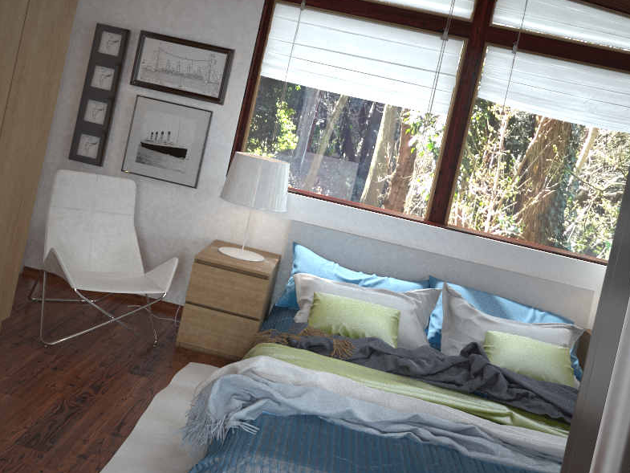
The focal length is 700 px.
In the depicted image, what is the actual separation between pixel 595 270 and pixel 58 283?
336 centimetres

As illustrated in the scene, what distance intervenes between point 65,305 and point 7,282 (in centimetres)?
119

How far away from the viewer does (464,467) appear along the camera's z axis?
2.60m

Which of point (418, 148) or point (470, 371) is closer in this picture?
point (470, 371)

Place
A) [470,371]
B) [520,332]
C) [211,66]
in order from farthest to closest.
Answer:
[211,66]
[520,332]
[470,371]

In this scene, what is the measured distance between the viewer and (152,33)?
4.28 meters

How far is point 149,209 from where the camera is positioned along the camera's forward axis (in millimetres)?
4489

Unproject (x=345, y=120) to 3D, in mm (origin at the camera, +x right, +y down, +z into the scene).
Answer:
(199, -746, 4489)

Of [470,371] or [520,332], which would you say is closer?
[470,371]

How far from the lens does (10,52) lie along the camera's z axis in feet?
8.13

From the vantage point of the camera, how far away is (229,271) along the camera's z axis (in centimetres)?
387

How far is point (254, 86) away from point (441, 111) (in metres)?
1.21

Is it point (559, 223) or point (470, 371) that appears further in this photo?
point (559, 223)

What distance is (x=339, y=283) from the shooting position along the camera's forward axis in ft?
13.2

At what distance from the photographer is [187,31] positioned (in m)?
4.32

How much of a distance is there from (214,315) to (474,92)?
6.93ft

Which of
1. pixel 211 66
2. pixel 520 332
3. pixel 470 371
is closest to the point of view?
pixel 470 371

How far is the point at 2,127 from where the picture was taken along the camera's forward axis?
259cm

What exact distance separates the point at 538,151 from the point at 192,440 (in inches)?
113

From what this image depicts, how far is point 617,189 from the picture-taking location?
14.6 feet

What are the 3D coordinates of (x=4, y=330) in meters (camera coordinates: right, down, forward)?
(-1.57, 0.47, 3.58)

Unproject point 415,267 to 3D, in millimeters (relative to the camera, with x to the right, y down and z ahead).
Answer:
(615, 179, 4419)

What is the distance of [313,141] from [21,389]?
2.31 meters
